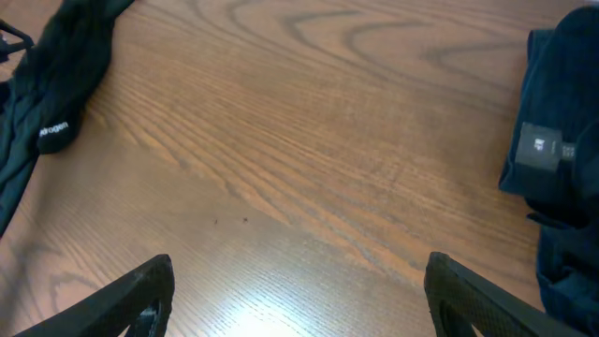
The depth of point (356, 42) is 38.2 cm.
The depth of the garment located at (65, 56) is 51.2 cm.
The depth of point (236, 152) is 38.6 cm.
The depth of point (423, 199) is 30.2 cm.
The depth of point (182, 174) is 40.1 cm.
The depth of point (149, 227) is 39.1 cm.
